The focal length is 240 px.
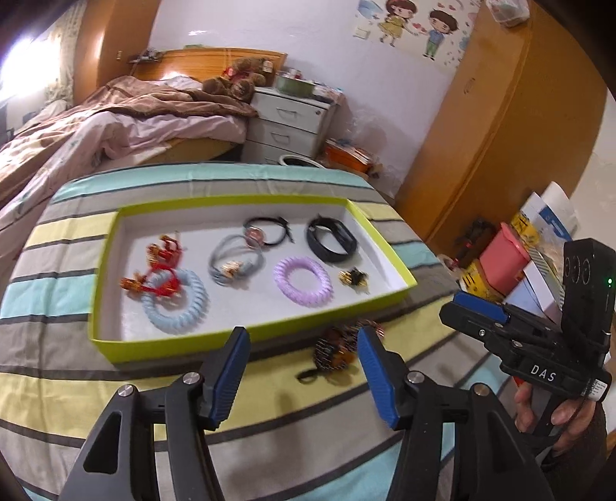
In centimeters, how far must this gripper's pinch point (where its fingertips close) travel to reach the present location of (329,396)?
6.7

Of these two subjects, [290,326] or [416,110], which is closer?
[290,326]

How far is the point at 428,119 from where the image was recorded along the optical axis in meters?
1.19

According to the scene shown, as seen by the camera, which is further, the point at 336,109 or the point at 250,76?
the point at 336,109

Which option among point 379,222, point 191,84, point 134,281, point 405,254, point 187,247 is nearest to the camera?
point 134,281

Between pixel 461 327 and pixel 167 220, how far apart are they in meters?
0.29

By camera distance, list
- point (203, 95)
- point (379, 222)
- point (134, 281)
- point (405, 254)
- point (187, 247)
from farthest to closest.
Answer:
point (203, 95), point (379, 222), point (405, 254), point (187, 247), point (134, 281)

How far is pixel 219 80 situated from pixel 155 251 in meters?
1.31

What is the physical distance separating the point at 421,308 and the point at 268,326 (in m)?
0.19

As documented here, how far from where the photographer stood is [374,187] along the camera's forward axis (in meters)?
1.61

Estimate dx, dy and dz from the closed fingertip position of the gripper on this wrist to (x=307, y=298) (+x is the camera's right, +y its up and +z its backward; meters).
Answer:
(0.002, 0.010, -0.073)

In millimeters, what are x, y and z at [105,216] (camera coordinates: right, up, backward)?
(-242, 64, -205)

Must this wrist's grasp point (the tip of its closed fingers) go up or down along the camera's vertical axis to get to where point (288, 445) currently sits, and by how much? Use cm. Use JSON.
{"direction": "down", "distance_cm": 8.1}

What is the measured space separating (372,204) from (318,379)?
0.32m

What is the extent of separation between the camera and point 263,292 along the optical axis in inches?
7.96

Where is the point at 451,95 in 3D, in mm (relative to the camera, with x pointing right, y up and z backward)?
(879, 1047, -926)

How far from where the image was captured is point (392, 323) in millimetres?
223

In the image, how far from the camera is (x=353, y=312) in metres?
0.20

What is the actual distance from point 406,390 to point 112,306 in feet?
0.67

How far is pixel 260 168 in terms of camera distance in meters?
0.36

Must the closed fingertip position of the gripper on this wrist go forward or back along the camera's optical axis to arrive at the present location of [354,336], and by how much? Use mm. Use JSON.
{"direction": "forward", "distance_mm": 59}

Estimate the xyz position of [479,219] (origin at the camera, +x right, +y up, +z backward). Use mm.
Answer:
(716, 207, -765)

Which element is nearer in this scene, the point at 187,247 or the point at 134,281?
the point at 134,281

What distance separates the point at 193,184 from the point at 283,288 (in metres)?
0.21

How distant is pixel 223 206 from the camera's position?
0.24m

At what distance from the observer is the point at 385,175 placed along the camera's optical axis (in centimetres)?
153.0

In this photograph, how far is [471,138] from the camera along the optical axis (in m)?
0.67
